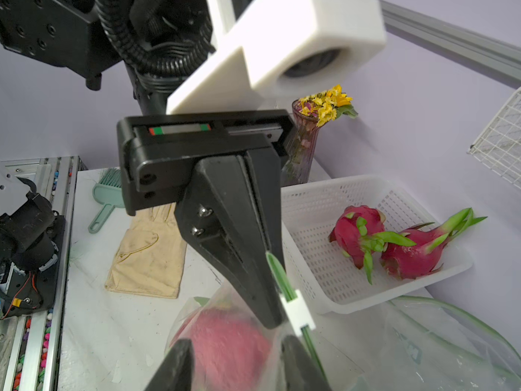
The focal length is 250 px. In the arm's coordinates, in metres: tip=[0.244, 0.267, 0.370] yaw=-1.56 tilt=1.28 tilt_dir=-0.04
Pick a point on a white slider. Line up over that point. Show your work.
White slider: at (299, 312)
Where the gripper would land: below the image
Gap right in the image ≈ 0.023 m
Gap up in the image ≈ 0.010 m
Image right, in the arm's axes = (cos(yaw), sin(yaw)) = (cos(-1.56), sin(-1.56)) = (0.011, -1.000)
Image up, in the arm's axes = (-sin(yaw), cos(yaw)) = (1.000, 0.011)
Move = gap right · image right + gap up · image up = 0.023 · (0.011, -1.000) + 0.010 · (1.000, 0.011) = (0.010, -0.023) m
New position = tip + move = (0.244, 0.267) + (0.010, -0.023) = (0.254, 0.244) m
Length of the move = √(0.010² + (-0.023)²) = 0.025 m
Lined up already (within 0.02 m)? 0.025 ≥ 0.02, so no
